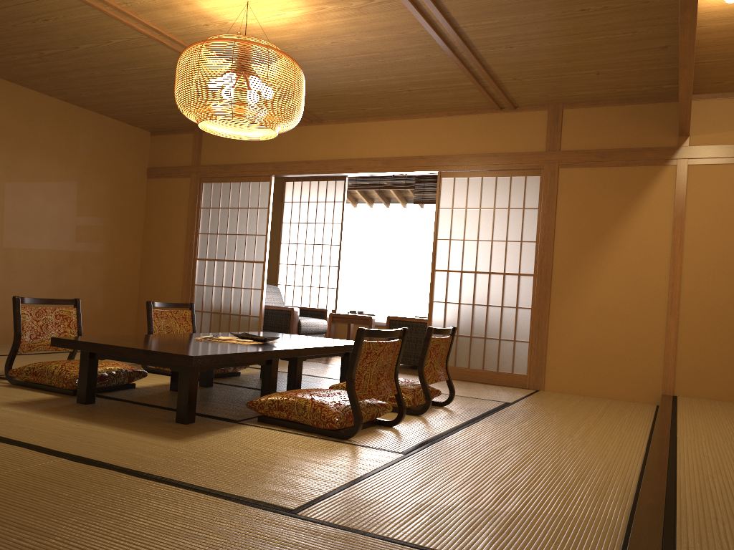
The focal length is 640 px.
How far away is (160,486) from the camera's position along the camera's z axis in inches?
84.9

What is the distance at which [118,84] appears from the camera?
587 centimetres

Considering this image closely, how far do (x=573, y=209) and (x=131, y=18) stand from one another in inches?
147

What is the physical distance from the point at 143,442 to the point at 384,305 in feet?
39.6

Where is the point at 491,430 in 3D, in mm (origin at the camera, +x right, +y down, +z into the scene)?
(694, 799, 3546)

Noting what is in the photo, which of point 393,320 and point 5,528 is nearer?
point 5,528

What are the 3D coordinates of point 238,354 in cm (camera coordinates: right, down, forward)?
(-67, 35, 331)

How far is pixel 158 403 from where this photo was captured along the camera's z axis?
3.64 meters

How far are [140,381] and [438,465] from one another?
8.34ft

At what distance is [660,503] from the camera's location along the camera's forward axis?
2051mm

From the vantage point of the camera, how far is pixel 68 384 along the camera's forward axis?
3.65m

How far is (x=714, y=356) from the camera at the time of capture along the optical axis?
493 cm

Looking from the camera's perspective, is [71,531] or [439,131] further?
[439,131]

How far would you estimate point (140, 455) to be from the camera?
252 centimetres

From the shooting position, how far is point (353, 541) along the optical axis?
1789 mm

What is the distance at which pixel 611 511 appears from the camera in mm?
2234

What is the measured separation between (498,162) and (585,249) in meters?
1.10

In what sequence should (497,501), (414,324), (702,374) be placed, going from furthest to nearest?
(414,324), (702,374), (497,501)

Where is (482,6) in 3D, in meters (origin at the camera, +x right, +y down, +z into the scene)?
(0.70, -1.70, 3.84)

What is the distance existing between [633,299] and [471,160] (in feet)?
6.15

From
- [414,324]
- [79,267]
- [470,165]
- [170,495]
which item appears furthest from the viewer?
[79,267]

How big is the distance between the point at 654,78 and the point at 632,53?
0.55 metres

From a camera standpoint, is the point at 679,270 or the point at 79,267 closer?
the point at 679,270
